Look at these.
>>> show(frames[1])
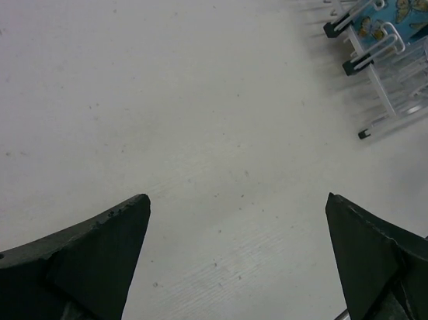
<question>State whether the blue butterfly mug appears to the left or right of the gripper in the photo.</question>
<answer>right</answer>
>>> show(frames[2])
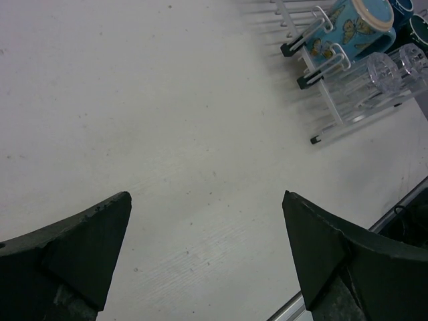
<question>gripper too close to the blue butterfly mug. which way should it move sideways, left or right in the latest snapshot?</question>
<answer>left</answer>
